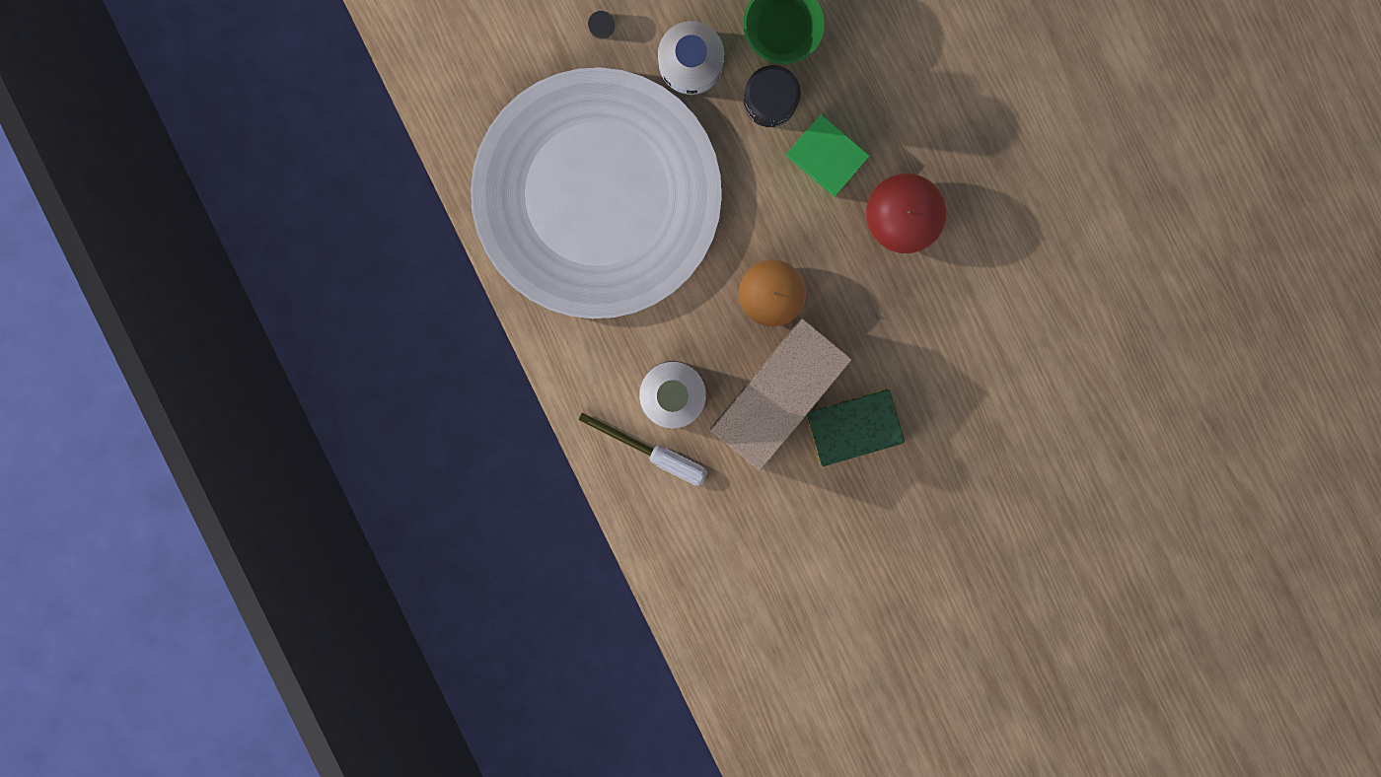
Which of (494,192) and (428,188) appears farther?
(428,188)

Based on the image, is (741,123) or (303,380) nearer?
(741,123)

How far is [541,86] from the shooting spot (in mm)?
3755

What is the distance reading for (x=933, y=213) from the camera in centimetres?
371.5

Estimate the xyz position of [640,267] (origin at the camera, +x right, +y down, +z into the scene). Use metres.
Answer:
(-0.049, -0.119, 3.773)

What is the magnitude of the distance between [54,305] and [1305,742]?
1.716 metres

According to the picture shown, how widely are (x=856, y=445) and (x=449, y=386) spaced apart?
1.045 meters

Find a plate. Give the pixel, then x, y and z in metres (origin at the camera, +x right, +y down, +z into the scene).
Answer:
(596, 192), at (-0.093, -0.193, 3.776)

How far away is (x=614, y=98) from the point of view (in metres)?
3.766

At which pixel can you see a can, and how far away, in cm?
(771, 96), 364.5 cm

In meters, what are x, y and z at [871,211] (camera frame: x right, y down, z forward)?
(0.177, -0.173, 3.727)

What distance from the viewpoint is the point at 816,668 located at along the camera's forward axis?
3.789 m

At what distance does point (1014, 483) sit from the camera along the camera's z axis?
3786mm

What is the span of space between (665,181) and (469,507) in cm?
101.1

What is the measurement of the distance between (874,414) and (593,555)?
1.004 meters

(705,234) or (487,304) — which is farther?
(487,304)

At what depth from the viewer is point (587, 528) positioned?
469.3 cm

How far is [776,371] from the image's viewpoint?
12.135 ft

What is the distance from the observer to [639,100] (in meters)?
3.763
